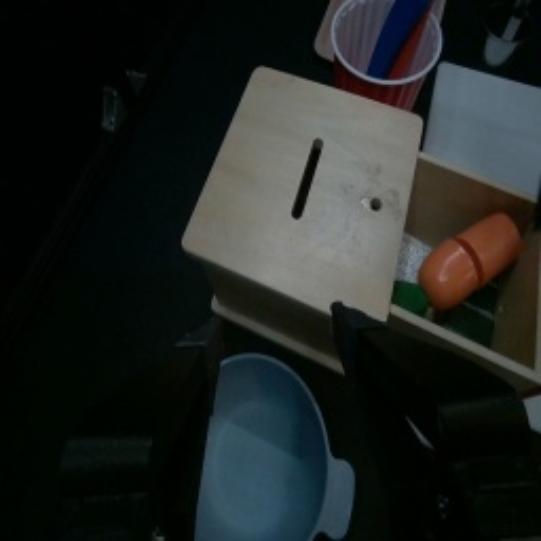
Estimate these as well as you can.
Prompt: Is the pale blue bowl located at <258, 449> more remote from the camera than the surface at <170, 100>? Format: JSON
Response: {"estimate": false}

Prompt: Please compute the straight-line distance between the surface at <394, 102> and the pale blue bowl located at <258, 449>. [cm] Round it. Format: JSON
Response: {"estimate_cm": 26}

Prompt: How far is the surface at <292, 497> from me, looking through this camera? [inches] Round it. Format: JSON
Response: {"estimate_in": 11}

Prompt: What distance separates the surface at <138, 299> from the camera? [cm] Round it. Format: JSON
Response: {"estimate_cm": 35}

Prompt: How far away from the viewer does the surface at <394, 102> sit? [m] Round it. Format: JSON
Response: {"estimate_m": 0.29}

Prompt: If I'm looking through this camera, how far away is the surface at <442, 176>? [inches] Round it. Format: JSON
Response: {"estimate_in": 11}

